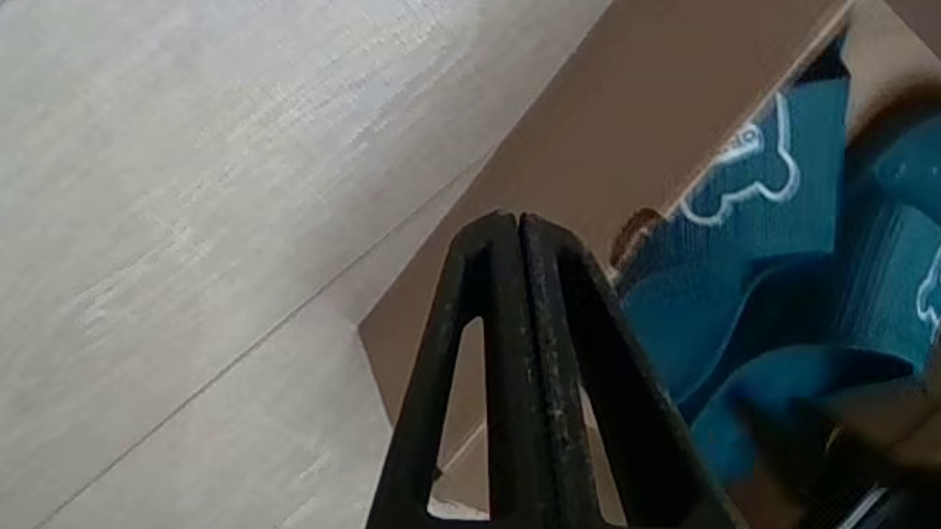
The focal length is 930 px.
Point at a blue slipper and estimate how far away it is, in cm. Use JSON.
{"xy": [836, 333], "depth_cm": 45.2}
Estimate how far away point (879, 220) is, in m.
0.453
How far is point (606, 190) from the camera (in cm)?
36.4
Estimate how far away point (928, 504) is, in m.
0.437
